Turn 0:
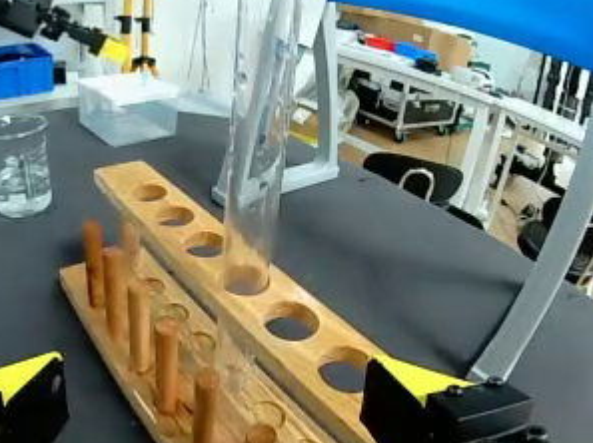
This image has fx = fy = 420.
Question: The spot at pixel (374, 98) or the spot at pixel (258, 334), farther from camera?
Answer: The spot at pixel (374, 98).

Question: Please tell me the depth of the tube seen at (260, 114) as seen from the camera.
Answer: Around 13.9 cm.

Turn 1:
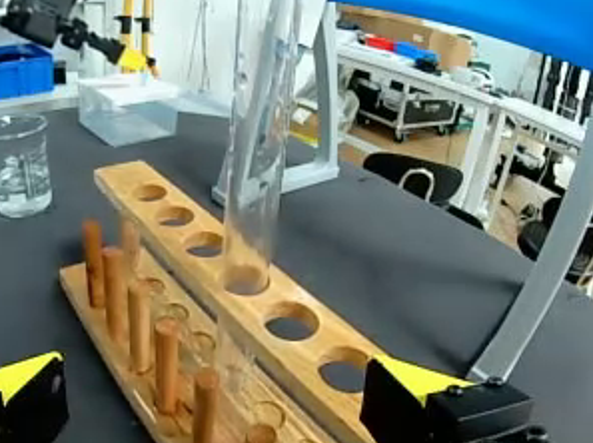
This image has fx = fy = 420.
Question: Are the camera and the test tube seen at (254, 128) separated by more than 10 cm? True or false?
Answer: True.

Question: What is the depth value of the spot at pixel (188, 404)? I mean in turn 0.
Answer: Around 19.4 cm.

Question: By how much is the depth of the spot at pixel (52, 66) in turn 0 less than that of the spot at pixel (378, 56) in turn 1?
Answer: 36.9 cm.

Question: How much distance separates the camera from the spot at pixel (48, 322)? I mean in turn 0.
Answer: Around 23.4 cm.

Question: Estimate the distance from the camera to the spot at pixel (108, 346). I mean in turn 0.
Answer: Around 21.3 cm.

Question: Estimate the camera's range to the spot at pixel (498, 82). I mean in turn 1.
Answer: Around 521.8 cm.

